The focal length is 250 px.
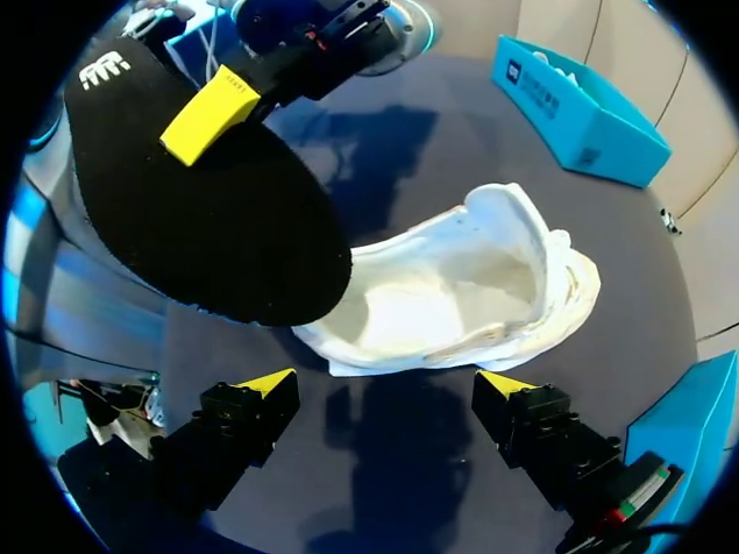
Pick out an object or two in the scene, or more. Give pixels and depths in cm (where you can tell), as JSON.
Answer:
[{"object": "insole", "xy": [196, 208], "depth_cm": 7.4}, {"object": "shoe", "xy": [475, 296]}]

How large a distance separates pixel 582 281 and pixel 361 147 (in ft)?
1.097

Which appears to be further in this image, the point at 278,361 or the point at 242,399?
the point at 278,361

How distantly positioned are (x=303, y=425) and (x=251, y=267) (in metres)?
0.192

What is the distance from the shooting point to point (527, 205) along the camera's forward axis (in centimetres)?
8.0

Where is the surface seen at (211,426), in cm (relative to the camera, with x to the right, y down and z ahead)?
(-4.8, 4.3, 5.1)

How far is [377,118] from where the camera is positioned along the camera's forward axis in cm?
36.5

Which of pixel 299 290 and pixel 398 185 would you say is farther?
pixel 398 185

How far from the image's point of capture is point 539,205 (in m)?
0.262

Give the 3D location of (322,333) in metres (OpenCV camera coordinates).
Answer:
(-0.027, 0.032, 0.135)

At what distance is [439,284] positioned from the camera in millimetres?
191

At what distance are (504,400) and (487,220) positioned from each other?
0.095 m

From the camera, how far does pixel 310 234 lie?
0.107 m

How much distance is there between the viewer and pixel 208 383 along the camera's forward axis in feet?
0.758

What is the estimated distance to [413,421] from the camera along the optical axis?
0.195 meters

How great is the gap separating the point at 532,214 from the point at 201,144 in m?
0.133

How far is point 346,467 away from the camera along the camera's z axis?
18.4cm

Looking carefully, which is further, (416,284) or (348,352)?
(416,284)
